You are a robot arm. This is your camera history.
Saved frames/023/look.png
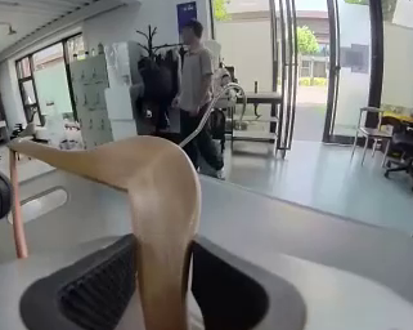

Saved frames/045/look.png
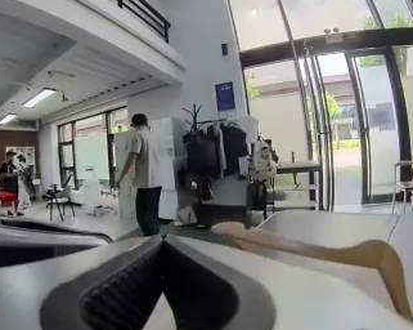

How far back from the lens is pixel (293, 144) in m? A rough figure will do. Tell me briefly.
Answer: Roughly 3.2 m from the viewpoint.
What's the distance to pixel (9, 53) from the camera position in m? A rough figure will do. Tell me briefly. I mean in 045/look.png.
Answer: Close to 1.5 m.
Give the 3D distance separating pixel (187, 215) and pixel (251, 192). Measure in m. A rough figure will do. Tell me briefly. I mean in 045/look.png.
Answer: Best guess: 1.0 m.
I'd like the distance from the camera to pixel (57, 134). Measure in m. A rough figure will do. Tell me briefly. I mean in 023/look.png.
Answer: About 3.6 m.
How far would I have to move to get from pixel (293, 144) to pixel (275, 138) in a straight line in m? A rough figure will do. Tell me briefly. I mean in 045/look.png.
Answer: I get 0.3 m.
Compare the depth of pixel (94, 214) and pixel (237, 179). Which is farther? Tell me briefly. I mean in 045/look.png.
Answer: It's pixel (94, 214).
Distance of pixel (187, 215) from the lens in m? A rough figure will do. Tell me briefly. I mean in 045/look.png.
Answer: It's about 2.8 m away.
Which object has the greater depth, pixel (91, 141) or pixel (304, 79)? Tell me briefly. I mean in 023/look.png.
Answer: Farther: pixel (91, 141)
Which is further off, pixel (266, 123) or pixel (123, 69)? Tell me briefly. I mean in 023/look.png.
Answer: Pixel (266, 123) is the more distant one.
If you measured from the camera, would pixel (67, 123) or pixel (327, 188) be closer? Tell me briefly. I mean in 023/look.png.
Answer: It's pixel (327, 188).
